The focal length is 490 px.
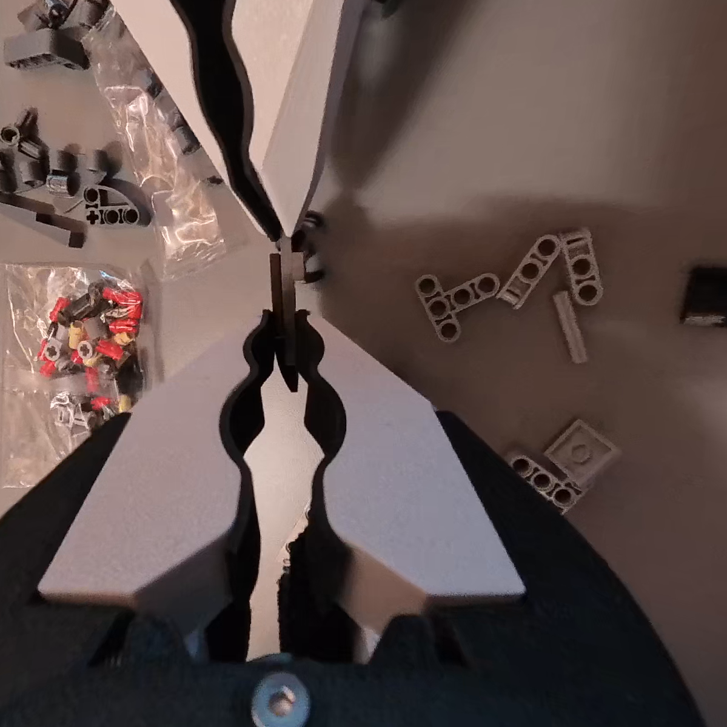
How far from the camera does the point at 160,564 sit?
62 mm

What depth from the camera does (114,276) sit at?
0.586 ft

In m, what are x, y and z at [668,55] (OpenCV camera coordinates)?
(0.082, -0.087, 0.155)

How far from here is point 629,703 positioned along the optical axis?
0.191 ft

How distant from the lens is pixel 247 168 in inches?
4.41

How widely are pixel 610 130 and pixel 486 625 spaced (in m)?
0.150

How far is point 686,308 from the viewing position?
162mm

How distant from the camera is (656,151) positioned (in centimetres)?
15.9

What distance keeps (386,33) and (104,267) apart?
0.129 m

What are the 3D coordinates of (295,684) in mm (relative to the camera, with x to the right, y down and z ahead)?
(-8, 34, 50)

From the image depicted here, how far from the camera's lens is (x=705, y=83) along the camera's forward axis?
156 mm

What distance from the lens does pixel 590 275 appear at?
0.522 feet

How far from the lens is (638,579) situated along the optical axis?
0.592 ft

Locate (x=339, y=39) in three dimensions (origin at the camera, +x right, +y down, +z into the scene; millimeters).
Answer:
(-6, -62, 93)
